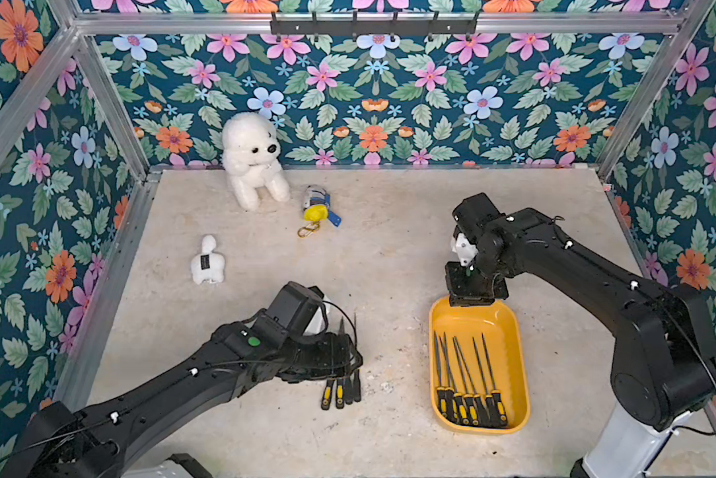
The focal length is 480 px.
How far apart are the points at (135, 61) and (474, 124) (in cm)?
78.2
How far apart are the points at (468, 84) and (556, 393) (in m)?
0.661
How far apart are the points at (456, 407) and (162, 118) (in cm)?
90.0
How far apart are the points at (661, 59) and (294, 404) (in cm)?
100.7
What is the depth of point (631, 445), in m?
0.567
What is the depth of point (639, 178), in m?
1.131
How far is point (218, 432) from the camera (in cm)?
83.7
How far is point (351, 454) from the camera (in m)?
0.814
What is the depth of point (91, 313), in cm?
103.4
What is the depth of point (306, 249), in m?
1.079
